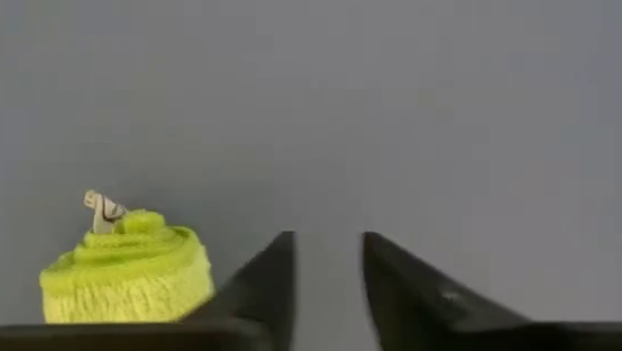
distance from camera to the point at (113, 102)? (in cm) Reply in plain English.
The distance from the camera to the point at (113, 102) is 15.2 cm.
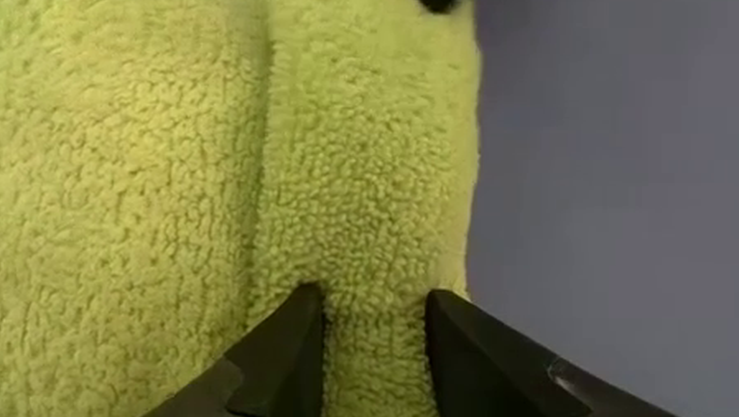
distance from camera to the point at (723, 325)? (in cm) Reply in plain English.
The distance from the camera to the point at (723, 325) is 19.0 cm.
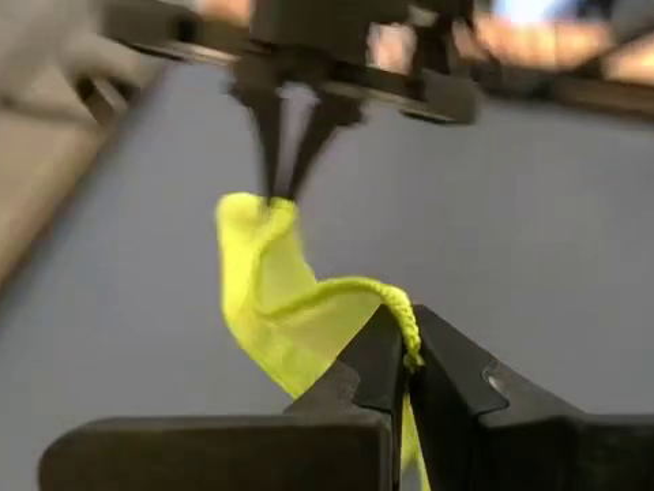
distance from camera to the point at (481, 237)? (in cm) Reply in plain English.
The distance from the camera to the point at (481, 237) is 48.6 cm.
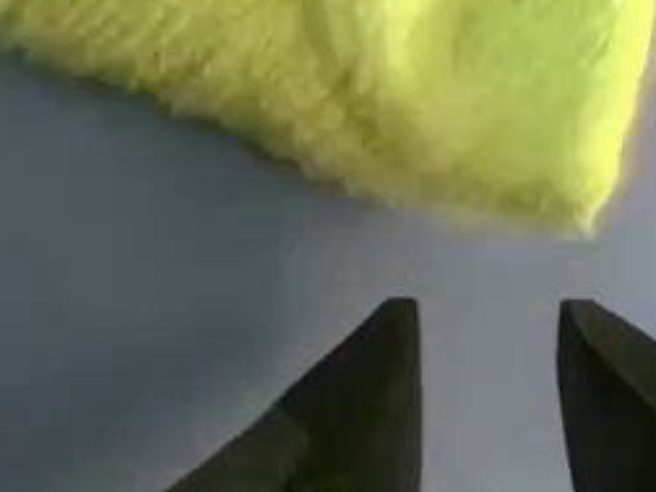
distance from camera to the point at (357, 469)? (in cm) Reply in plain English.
The distance from the camera to the point at (357, 469) is 6.5 cm.
